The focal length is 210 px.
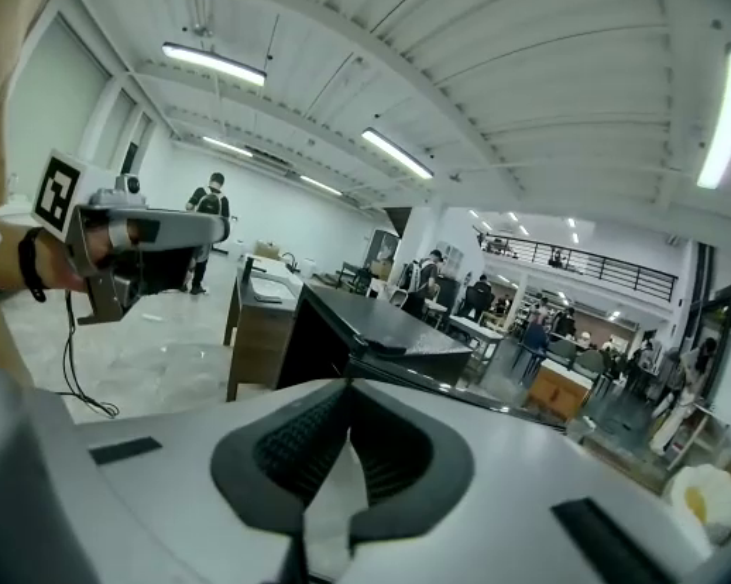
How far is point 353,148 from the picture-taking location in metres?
3.116

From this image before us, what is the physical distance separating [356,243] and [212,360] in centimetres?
459.0

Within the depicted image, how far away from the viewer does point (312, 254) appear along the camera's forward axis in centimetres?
531.1

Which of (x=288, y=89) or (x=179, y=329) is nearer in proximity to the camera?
(x=179, y=329)

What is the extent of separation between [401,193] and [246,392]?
491.0cm

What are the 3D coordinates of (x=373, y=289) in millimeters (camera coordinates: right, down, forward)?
(162, -42, 4390)

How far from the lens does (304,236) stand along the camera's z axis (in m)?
5.119

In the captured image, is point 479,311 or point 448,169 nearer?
point 448,169

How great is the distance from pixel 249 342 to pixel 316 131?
10.582 ft

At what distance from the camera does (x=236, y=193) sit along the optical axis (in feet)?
14.085

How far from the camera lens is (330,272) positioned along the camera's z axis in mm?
5625

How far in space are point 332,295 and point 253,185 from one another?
5.268 meters

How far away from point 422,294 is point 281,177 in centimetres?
423.7

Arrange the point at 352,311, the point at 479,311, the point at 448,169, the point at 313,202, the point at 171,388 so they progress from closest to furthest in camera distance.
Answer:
the point at 352,311, the point at 171,388, the point at 448,169, the point at 479,311, the point at 313,202

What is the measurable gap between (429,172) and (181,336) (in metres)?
3.545

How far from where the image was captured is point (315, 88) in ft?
6.017

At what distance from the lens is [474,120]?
1694mm

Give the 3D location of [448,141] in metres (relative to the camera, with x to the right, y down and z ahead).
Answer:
(1.074, -1.884, 2.245)

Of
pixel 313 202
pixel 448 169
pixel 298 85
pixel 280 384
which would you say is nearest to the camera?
pixel 280 384

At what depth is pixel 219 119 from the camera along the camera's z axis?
2.698 m

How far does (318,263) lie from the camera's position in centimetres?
542.5

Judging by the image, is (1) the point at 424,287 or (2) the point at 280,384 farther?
(1) the point at 424,287

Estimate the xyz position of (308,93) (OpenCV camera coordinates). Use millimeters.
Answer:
(-688, -2468, 1966)
